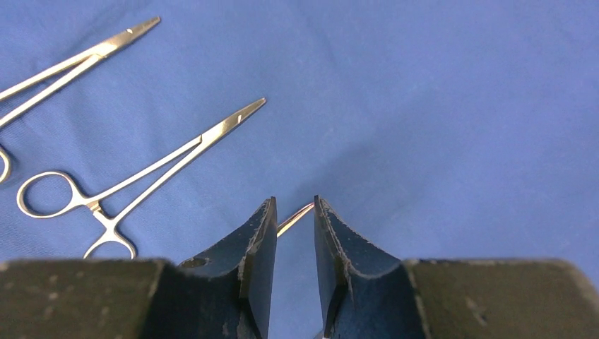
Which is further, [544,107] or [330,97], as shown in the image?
[544,107]

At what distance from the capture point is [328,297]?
3.55 inches

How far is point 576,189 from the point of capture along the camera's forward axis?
245mm

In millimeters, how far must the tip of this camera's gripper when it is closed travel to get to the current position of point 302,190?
45

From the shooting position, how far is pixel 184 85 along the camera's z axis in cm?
17.2

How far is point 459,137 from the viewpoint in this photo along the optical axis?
21.6cm

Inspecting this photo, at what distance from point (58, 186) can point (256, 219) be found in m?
0.125

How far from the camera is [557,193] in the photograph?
24.1cm

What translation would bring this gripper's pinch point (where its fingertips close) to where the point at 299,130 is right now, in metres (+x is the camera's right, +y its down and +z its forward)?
(0.003, -0.042, 0.040)

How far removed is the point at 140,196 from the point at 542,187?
0.944 ft

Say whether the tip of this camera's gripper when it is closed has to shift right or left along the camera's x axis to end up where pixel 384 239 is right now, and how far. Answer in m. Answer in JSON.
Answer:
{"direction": "right", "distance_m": 0.061}

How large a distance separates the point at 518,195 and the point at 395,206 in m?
0.105

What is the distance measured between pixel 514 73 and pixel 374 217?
0.486ft

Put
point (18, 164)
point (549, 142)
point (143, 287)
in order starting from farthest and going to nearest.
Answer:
point (549, 142)
point (18, 164)
point (143, 287)

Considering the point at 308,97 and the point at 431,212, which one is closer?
the point at 308,97

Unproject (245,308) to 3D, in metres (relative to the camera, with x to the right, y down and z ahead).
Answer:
(-0.012, 0.030, 0.067)

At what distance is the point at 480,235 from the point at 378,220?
87 mm

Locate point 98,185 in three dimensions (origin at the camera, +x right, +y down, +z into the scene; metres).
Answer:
(-0.110, 0.008, 0.167)

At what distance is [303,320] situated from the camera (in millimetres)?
203

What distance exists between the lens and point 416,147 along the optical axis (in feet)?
0.684

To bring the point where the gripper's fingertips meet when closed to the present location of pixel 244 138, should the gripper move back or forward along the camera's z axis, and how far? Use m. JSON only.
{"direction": "forward", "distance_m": 0.033}

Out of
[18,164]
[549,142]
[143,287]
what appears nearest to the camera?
[143,287]

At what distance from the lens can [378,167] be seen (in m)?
0.204

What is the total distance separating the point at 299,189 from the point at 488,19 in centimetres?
17.7

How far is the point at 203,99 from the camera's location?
175mm

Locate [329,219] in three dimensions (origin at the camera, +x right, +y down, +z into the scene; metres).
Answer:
(0.011, 0.018, 0.110)

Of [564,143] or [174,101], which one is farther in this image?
[564,143]
